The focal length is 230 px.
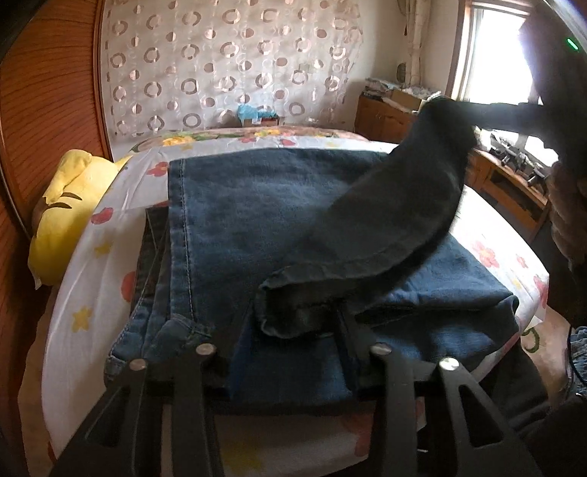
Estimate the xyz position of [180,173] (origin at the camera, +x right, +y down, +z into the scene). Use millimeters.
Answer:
(-101, -59, 187)

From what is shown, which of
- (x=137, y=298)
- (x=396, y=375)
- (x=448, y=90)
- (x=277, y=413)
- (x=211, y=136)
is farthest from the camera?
(x=448, y=90)

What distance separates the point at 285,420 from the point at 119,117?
2.274 m

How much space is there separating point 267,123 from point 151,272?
1841 millimetres

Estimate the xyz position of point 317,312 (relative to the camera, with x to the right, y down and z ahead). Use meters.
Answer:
(0.013, 0.040, 0.121)

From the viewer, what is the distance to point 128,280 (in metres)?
0.159

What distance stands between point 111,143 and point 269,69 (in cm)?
154.5

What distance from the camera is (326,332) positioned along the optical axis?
11.7 cm

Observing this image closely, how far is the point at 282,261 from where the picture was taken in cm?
15.3

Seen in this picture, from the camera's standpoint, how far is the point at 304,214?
0.618ft

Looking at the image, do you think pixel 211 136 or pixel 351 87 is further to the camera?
pixel 351 87

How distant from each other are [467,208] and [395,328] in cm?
33.6

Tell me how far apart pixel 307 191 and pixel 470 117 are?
158mm

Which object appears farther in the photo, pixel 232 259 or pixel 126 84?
pixel 126 84

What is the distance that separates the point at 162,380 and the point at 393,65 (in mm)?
2747

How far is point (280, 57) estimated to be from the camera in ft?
5.043

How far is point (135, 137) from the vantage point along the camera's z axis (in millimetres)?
1570

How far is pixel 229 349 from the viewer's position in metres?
0.077

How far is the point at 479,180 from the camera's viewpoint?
103.7 centimetres

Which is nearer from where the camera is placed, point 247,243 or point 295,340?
point 295,340

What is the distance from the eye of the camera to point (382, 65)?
5.777ft

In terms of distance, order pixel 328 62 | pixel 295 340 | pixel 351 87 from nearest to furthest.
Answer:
pixel 295 340, pixel 328 62, pixel 351 87

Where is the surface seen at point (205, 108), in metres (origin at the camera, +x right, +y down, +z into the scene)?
(-0.741, -1.102, 1.660)
